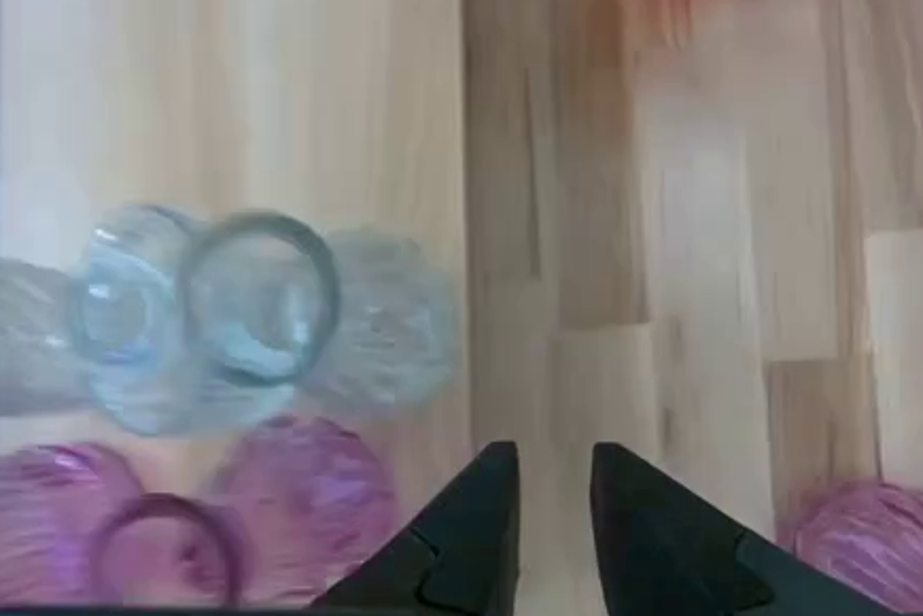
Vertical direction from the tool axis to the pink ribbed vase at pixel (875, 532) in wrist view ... Down.
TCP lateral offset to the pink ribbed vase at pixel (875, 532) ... 13.4 centimeters to the right.
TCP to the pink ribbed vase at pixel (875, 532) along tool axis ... 12.9 centimeters.
